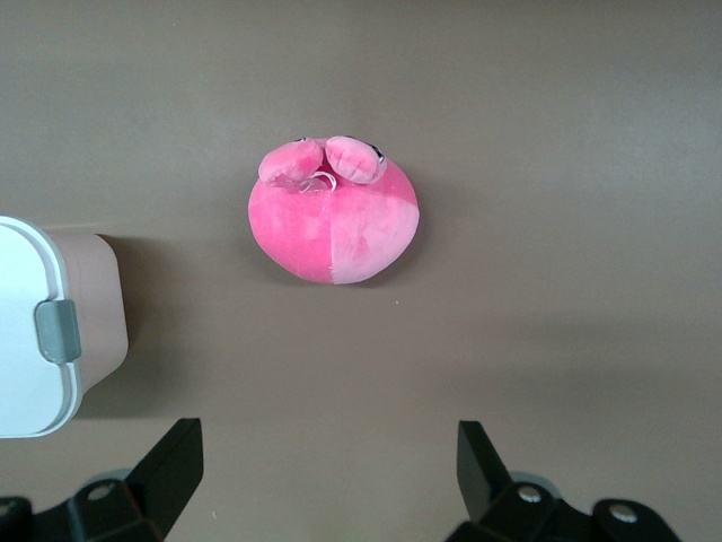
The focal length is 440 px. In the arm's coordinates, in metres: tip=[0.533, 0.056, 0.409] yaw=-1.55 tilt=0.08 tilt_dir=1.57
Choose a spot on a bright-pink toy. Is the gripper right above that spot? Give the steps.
Bright-pink toy: at (332, 206)
Where the gripper would land: (376, 282)
Gap right in the picture ≈ -0.036 m
Gap up in the picture ≈ 0.095 m
Picture right, in the arm's axes = (cos(yaw), sin(yaw)) = (cos(-1.55), sin(-1.55)) = (0.021, -1.000)
Picture up, in the arm's axes = (-sin(yaw), cos(yaw)) = (1.000, 0.021)
Move = gap right × picture right + gap up × picture up = -0.036 × (0.021, -1.000) + 0.095 × (1.000, 0.021) = (0.094, 0.038) m
Target = tip + move = (0.533, 0.056) + (0.094, 0.038) = (0.627, 0.094) m
Distance to move = √(0.094² + 0.038²) = 0.101 m
Lined up (within 0.02 m)? 0.101 ≥ 0.02, so no
